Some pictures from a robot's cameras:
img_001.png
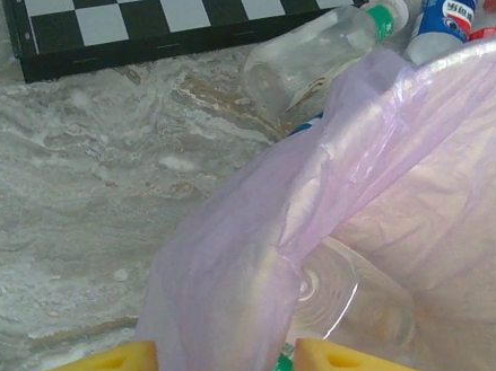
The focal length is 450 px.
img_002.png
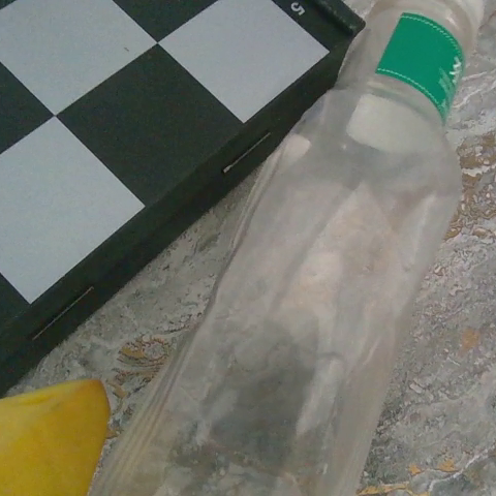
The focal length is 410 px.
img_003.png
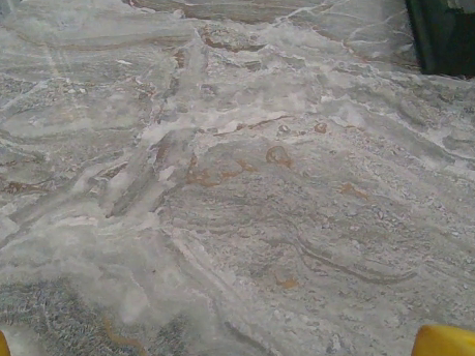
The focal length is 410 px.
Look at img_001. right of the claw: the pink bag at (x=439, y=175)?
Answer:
Yep
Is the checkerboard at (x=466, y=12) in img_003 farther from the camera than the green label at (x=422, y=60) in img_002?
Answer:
Yep
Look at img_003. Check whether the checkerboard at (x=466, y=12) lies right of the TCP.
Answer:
Yep
